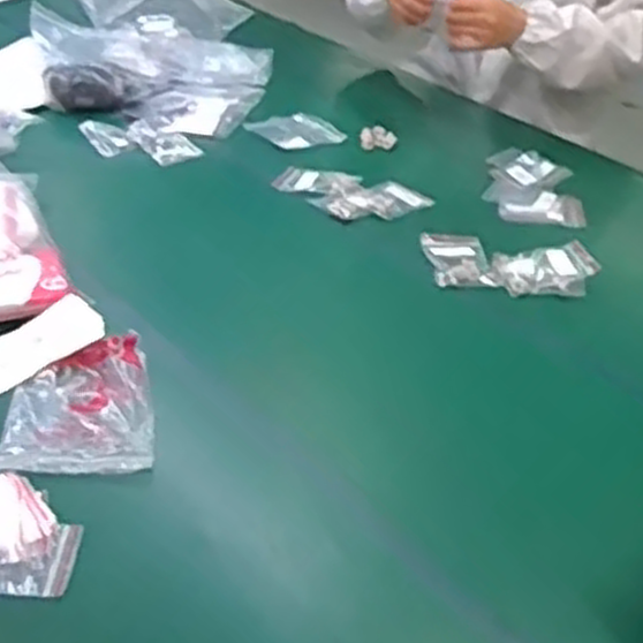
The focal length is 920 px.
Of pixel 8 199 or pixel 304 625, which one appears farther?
pixel 8 199

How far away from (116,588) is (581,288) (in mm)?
630

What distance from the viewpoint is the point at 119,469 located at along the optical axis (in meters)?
0.736

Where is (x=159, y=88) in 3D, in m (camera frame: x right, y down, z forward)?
(-0.249, -0.357, 1.412)

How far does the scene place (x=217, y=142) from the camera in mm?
1307

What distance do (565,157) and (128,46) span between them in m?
0.722

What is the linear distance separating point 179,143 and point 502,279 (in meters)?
0.514

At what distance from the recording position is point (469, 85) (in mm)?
1531

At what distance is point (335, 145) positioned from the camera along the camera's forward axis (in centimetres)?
131.7

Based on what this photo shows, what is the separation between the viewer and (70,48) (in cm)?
145.9

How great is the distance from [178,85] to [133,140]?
196 millimetres

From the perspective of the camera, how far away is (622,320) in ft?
3.263

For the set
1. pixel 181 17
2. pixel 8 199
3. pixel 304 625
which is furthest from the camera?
pixel 181 17

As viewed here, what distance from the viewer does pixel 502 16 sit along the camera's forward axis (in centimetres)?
134.5

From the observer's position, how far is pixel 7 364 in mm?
823

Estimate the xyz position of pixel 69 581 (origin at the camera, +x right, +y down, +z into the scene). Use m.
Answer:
(-0.179, 0.184, 0.636)

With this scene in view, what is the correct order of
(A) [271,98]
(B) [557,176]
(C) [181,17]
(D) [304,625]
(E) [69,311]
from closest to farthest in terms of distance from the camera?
(D) [304,625] < (E) [69,311] < (B) [557,176] < (A) [271,98] < (C) [181,17]

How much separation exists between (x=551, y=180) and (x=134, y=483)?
0.811 metres

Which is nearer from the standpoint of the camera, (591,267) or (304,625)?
(304,625)

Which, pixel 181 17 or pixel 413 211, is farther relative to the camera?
pixel 181 17

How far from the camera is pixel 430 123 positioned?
4.893 ft

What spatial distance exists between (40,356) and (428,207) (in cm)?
54.9

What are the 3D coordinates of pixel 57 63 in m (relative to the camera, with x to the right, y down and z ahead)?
(-0.406, -0.394, 1.407)
